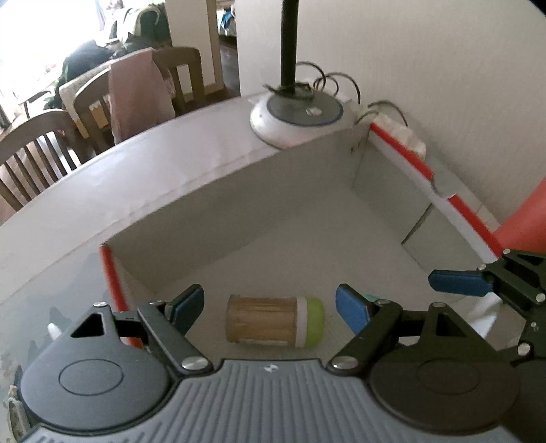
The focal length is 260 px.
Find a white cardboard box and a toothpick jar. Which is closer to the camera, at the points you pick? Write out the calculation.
White cardboard box: pixel (239, 204), depth: about 21.2 cm
Toothpick jar: pixel (275, 321), depth: about 18.8 cm
Compare the depths: 18.8 < 21.2
Closer: toothpick jar
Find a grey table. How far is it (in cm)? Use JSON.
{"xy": [68, 222], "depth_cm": 28.8}
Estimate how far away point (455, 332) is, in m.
0.068
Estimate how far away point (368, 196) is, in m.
0.282
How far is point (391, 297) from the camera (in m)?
0.235
